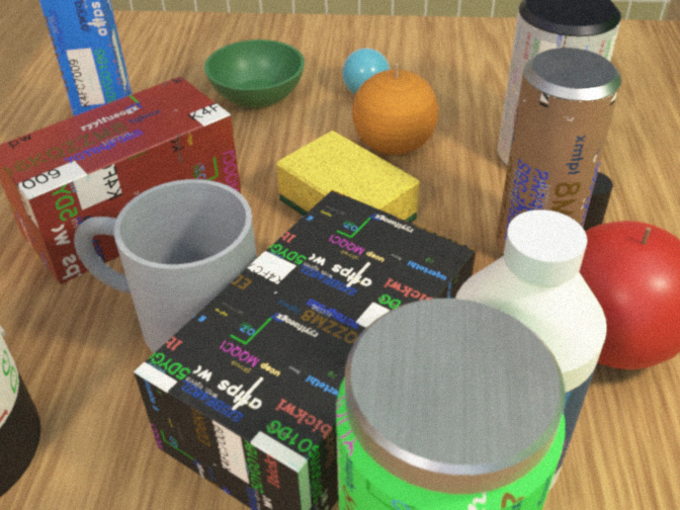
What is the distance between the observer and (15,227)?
0.536 meters

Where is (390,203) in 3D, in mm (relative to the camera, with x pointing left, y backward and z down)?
(-33, -499, -33)

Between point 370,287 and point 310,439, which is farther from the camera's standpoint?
point 370,287

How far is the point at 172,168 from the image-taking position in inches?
19.69

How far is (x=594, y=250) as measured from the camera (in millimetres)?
407

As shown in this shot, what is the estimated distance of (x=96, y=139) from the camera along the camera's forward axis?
19.19 inches

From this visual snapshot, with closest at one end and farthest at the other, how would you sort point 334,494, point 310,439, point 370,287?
point 310,439
point 334,494
point 370,287

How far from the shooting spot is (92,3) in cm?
50.2

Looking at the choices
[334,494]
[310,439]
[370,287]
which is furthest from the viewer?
[370,287]

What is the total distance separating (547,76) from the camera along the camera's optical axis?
0.415m

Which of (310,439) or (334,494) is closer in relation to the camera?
(310,439)

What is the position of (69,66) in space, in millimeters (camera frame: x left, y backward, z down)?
(185, -528, -129)

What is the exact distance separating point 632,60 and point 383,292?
430 millimetres

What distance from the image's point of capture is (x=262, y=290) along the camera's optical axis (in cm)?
39.6

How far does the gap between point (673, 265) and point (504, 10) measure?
0.595 m

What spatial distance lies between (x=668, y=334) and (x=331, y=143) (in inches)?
10.25

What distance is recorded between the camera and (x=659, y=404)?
16.52 inches

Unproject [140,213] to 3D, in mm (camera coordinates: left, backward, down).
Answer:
(113, -435, -24)

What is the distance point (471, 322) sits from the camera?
0.867 ft

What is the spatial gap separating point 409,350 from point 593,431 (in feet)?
0.652

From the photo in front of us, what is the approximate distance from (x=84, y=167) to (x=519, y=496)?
13.20 inches

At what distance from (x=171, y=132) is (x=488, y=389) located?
316 mm

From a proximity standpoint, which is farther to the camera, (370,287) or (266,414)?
(370,287)
